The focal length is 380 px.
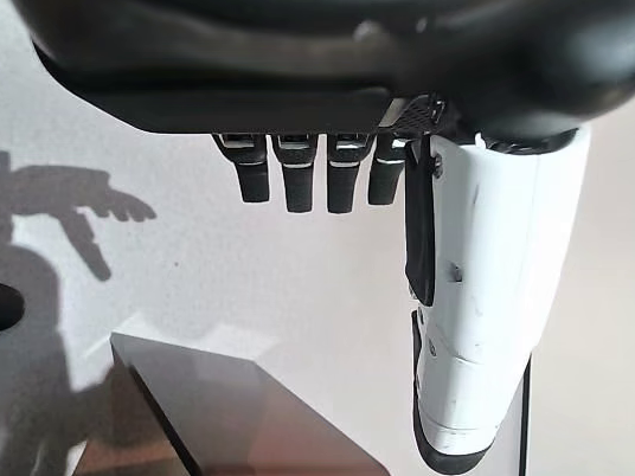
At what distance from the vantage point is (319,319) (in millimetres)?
846

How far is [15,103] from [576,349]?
163.3cm

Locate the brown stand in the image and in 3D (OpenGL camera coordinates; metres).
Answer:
(255,442), at (-0.064, -0.211, -0.399)

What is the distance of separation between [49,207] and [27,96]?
0.498 ft

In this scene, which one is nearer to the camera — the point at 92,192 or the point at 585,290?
the point at 92,192

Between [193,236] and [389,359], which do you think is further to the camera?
[389,359]

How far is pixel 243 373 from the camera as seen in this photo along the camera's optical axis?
63.5cm

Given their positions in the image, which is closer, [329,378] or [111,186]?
[111,186]

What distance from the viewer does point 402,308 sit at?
3.380 feet

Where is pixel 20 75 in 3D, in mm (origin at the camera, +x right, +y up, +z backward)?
(-398, 218, -521)

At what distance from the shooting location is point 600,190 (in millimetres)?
1241

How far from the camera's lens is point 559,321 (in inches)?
53.12

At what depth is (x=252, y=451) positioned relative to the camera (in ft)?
1.230

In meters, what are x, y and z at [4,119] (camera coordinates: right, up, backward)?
(-0.410, 0.156, -0.509)

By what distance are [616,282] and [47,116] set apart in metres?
1.546

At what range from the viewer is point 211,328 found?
0.686m

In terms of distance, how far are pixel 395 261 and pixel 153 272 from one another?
609mm

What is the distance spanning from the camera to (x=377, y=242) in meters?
0.968
